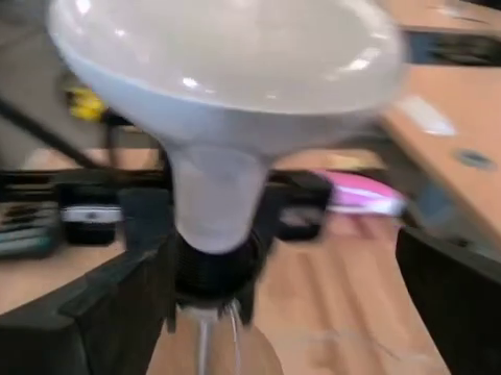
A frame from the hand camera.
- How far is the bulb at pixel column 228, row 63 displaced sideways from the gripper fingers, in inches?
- left by 0.7 in
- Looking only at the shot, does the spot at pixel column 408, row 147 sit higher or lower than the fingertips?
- higher
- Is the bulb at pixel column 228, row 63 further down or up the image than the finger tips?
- up
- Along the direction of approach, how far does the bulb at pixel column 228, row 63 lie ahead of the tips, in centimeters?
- about 0.6 cm
